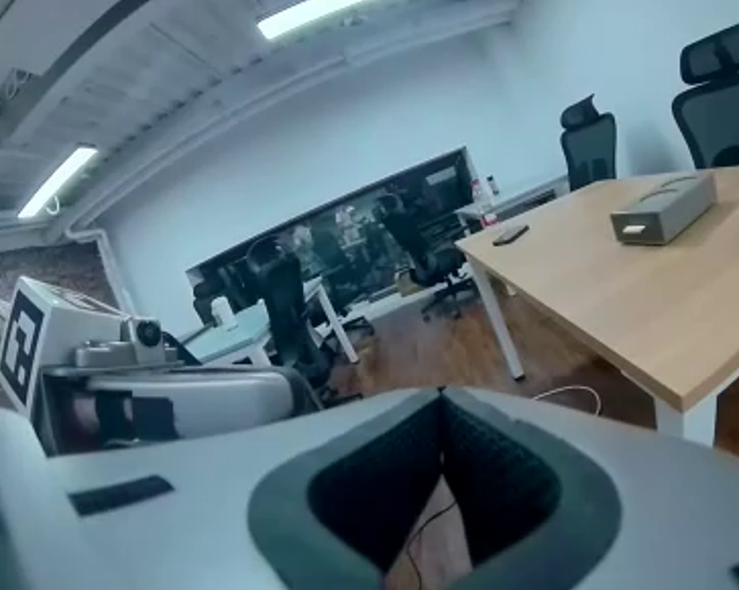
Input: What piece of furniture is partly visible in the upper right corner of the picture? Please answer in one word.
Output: Chair
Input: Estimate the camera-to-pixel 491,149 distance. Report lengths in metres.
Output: 2.81 meters
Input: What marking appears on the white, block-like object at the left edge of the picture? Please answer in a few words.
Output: A black-and-white square marker pattern
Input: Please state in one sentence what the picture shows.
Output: The picture shows a tilted view of an office with a wooden table, desks and black mesh chairs, with grey gripper equipment in the foreground.
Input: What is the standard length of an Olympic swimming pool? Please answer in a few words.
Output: Fifty metres
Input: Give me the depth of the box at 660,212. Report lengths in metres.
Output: 0.35 meters
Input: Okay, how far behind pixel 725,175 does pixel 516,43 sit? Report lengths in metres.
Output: 1.76 meters
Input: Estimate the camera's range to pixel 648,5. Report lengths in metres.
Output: 0.76 meters
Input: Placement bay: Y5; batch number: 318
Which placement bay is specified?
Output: The specified placement bay is Y5.
